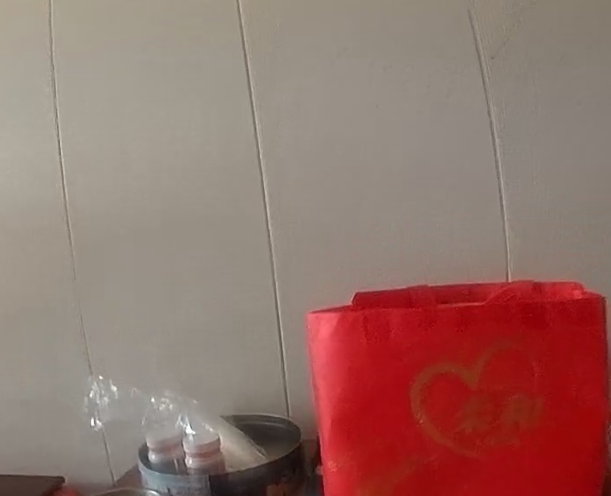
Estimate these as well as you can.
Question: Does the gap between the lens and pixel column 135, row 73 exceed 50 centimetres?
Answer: yes

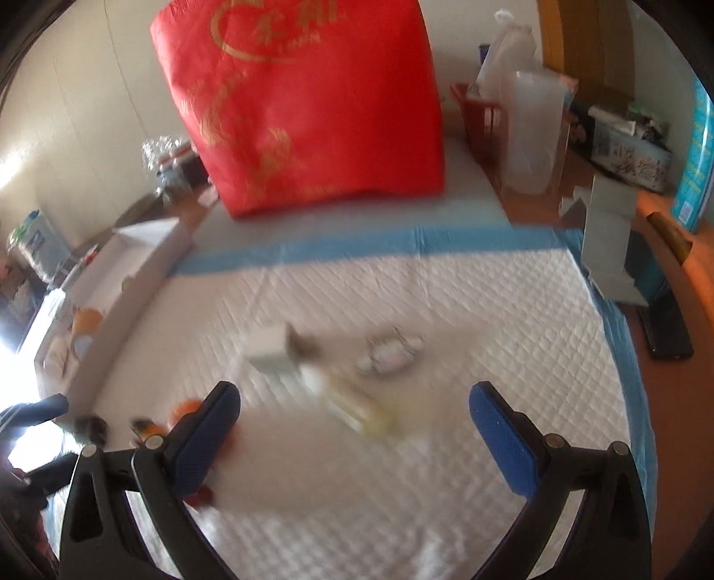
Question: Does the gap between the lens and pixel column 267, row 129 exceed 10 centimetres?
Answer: yes

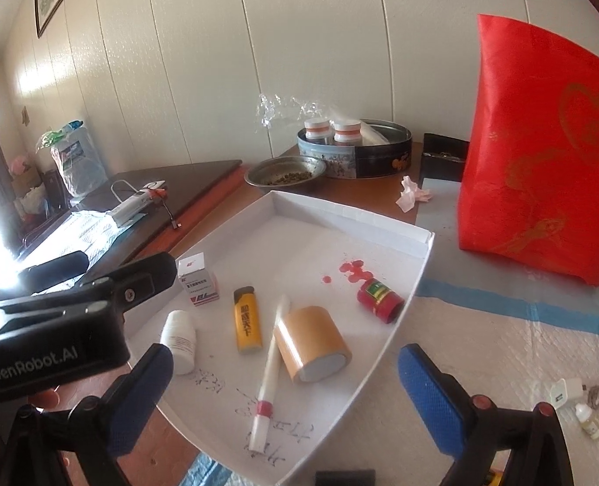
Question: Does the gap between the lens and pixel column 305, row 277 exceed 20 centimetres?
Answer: yes

